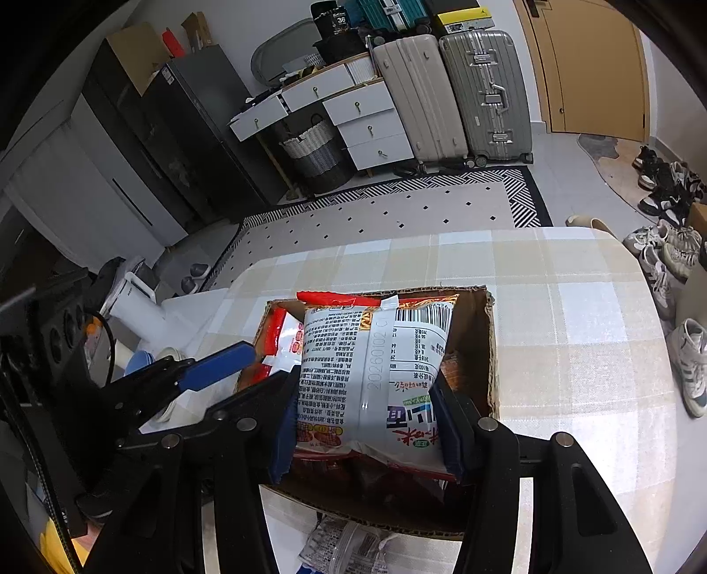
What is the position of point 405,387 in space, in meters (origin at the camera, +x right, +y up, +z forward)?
(0.014, -0.028, 0.091)

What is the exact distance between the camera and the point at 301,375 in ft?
0.34

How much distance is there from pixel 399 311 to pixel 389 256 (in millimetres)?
292

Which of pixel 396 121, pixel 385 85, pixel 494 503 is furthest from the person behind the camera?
pixel 396 121

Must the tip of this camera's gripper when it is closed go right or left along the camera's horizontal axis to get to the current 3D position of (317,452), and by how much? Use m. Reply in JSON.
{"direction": "left", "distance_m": 0.020}

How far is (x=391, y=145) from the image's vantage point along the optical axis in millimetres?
1391

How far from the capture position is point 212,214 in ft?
7.29

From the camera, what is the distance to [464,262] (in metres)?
0.33

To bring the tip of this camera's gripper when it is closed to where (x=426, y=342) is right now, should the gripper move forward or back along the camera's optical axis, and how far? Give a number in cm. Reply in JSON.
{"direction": "back", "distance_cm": 3.0}

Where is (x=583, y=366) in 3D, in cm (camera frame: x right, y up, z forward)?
(21.0, -5.9, 19.5)

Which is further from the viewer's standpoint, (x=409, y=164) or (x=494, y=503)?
(x=409, y=164)

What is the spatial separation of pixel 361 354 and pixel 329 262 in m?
0.35

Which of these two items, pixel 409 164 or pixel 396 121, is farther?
pixel 409 164

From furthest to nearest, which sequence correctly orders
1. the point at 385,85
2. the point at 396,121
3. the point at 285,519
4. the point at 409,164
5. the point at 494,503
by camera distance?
the point at 409,164
the point at 396,121
the point at 385,85
the point at 285,519
the point at 494,503

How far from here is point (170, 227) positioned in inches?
97.03

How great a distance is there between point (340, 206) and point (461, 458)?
1618mm

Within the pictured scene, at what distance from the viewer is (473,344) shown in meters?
0.22

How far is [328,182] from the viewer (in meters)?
1.68

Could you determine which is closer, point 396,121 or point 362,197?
point 396,121

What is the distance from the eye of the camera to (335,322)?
11.2 cm

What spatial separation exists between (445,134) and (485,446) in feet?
5.24

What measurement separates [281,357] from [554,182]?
1.51 meters

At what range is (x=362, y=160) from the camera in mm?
1509

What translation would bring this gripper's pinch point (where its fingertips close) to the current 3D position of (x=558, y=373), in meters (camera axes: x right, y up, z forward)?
(0.181, -0.028, 0.076)

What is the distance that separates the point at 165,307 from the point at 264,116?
1.23 m

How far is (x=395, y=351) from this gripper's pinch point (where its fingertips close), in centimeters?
3.8

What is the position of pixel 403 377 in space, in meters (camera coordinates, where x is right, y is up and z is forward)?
(0.013, -0.025, 0.093)
